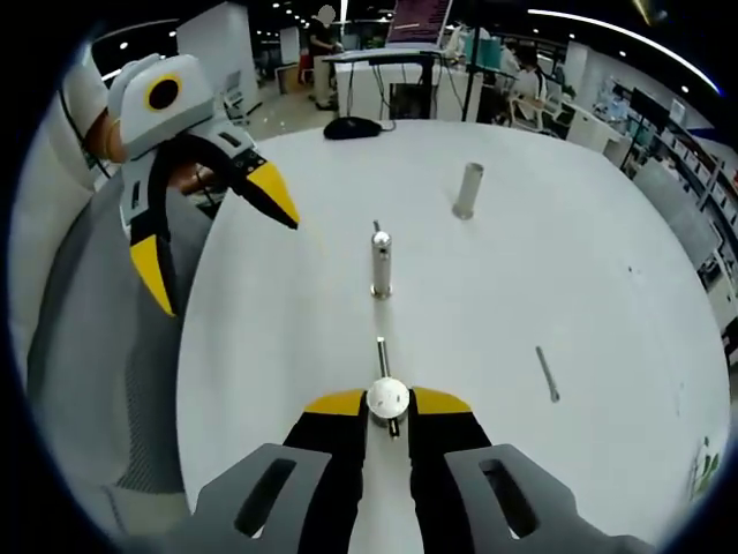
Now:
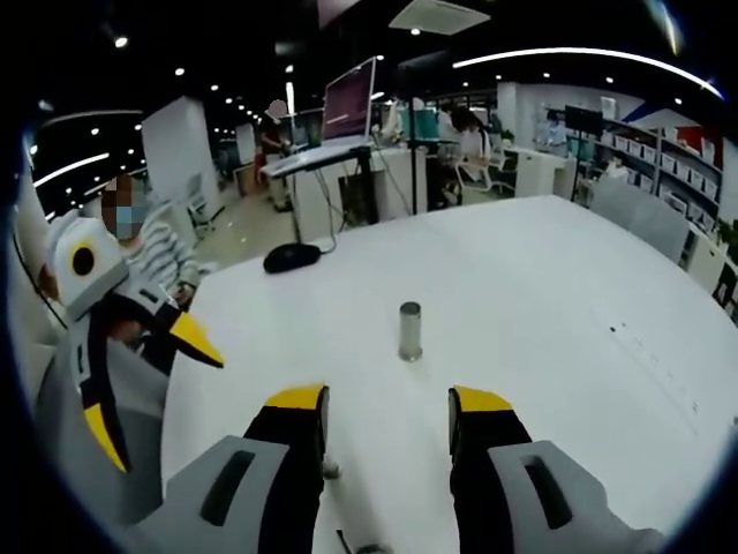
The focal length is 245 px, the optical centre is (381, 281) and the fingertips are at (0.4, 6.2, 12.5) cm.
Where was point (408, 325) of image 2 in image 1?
[470, 181]
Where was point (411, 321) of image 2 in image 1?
[473, 177]
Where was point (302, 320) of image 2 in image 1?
[363, 175]
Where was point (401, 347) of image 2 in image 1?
[456, 205]
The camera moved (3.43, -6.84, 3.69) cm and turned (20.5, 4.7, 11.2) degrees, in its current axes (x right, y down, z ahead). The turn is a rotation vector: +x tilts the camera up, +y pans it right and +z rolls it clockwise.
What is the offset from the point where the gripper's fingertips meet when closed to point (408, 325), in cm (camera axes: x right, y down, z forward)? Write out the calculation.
Same point in image 1: (470, 181)
Lens distortion: too large to triangulate
Depth by eye ≈ 21.6 cm
Right of the camera = (x − centre x) × depth ÷ focal length = (408 − 381) × 21.6 ÷ 245 = 2.4 cm
Down from the camera = (y − centre y) × depth ÷ focal length = (325 − 281) × 21.6 ÷ 245 = 3.9 cm
From the fingertips = (right, down, depth) − fingertips = (2.4, 3.9, 21.6) − (0.4, 6.2, 12.5) = (2.0, -2.3, 9.1) cm
Between the fingers? no
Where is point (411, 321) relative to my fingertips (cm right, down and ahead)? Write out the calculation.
Same point in image 1: (473, 177)
Lens distortion: too large to triangulate
Depth by eye ≈ 21.2 cm
Right of the camera = (x − centre x) × depth ÷ focal length = (411 − 381) × 21.2 ÷ 245 = 2.6 cm
Down from the camera = (y − centre y) × depth ÷ focal length = (321 − 281) × 21.2 ÷ 245 = 3.5 cm
From the fingertips = (right, down, depth) − fingertips = (2.6, 3.5, 21.2) − (0.4, 6.2, 12.5) = (2.2, -2.7, 8.7) cm
Between the fingers? no
